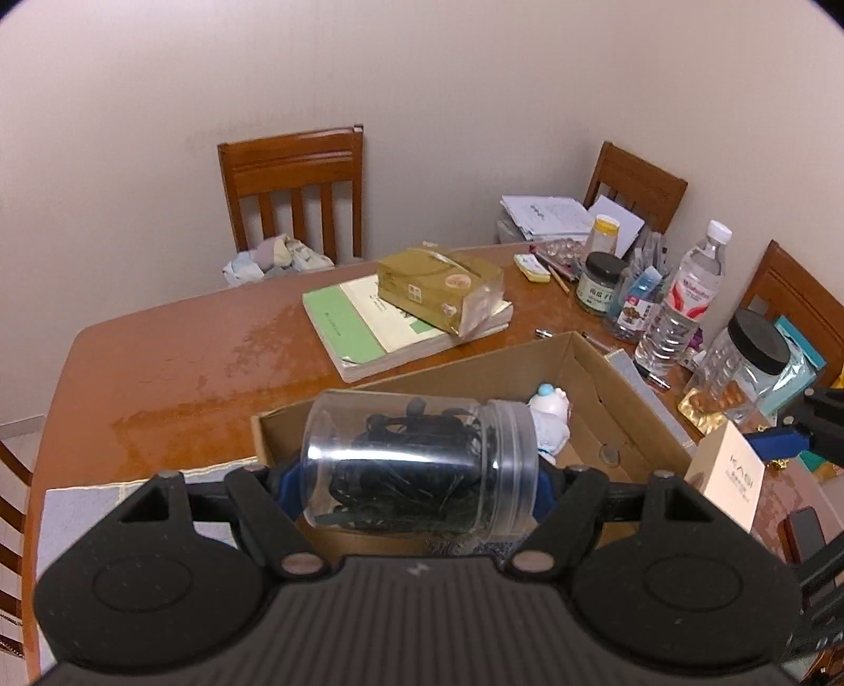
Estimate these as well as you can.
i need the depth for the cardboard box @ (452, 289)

about 42.7 centimeters

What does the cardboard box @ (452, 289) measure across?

about 9.5 centimeters

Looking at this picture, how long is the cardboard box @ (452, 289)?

about 15.2 centimeters

